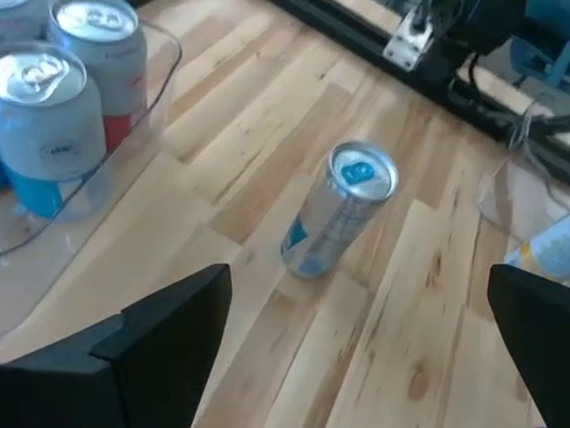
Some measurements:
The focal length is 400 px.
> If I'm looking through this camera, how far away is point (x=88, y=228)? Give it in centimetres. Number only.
34.2
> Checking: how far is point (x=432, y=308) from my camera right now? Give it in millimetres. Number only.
385
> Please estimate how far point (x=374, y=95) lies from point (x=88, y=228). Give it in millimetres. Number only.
396
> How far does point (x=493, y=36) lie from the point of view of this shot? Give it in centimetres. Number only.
47.3
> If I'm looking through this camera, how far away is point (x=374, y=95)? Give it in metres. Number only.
0.549
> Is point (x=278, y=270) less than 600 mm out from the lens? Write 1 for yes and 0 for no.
1
